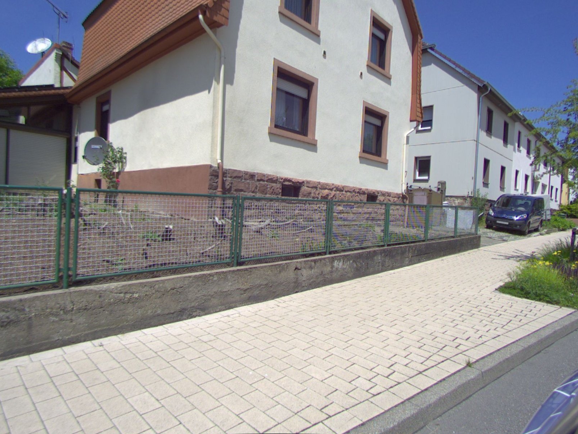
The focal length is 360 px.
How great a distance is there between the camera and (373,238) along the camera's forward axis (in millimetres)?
7663

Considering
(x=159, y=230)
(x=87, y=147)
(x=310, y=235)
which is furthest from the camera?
(x=87, y=147)

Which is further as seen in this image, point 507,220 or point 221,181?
point 507,220

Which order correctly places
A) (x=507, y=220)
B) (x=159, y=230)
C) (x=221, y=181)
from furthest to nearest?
1. (x=507, y=220)
2. (x=221, y=181)
3. (x=159, y=230)

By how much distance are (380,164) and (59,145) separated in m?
12.3

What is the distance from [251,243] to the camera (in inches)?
220

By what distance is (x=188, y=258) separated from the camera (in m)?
4.44

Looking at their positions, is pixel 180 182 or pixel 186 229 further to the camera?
pixel 180 182

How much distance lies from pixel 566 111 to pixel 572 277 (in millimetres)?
4694

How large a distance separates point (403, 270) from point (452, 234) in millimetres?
4199

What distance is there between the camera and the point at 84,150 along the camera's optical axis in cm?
1040

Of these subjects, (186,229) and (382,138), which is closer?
(186,229)

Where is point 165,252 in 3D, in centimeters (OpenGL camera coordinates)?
(-157, -43, -451)

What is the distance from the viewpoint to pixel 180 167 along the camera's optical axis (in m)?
8.04

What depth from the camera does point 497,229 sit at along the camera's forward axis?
18564mm

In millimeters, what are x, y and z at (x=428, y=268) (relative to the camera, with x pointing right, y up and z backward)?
(3024, -1065, -7867)

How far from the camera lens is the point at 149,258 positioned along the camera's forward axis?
4273 mm

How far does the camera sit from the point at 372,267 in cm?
697

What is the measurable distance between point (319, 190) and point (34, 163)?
11.1 m

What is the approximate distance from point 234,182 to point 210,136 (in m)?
1.06

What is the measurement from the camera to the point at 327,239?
608cm

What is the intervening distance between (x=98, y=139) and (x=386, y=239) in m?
10.3

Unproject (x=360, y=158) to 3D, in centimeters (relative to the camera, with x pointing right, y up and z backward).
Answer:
(224, 177, -1135)
